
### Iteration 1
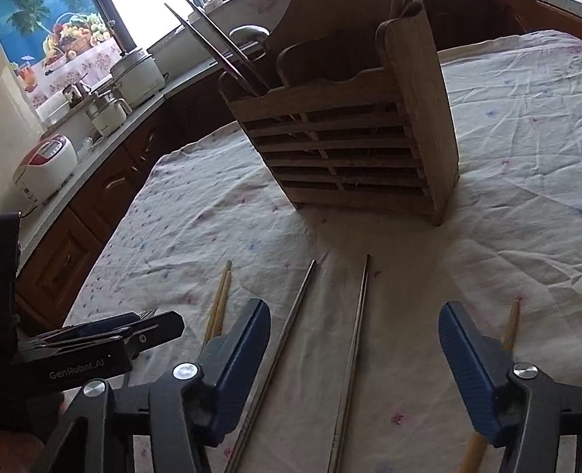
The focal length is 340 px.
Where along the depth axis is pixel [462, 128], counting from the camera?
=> About 27.0 cm.
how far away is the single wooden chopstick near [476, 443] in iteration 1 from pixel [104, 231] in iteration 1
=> Best guess: 125.1 cm.

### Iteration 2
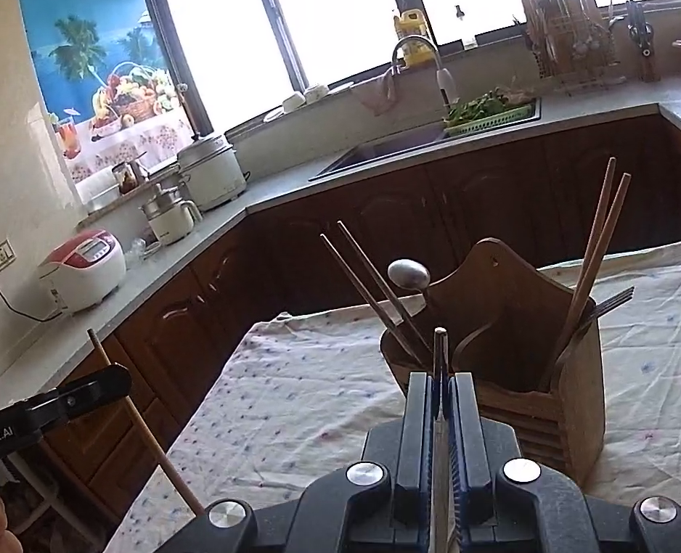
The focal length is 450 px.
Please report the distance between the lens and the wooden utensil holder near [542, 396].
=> Roughly 23.9 cm.
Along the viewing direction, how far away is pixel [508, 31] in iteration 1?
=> 70.1 cm or so.
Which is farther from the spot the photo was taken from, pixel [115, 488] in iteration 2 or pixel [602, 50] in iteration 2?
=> Pixel [602, 50] in iteration 2.
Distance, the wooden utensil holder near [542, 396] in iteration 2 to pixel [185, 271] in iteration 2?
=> ~129.9 cm
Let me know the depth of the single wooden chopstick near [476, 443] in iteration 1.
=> Maybe 11.4 cm.
